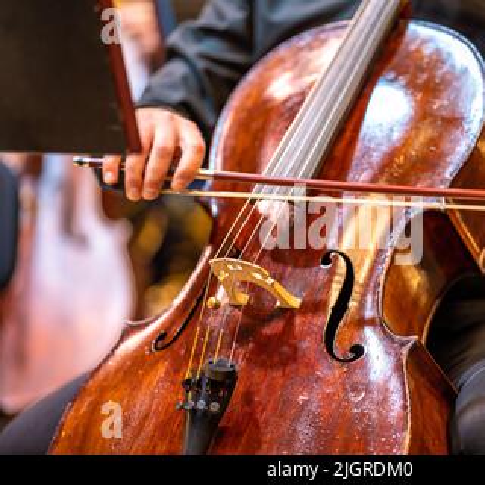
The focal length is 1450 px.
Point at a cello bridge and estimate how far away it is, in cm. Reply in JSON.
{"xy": [250, 276], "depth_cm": 139.2}
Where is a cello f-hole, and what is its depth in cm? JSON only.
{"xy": [340, 309], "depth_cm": 140.4}
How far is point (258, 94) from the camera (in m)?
1.660
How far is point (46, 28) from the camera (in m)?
1.337
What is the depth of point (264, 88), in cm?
166.2
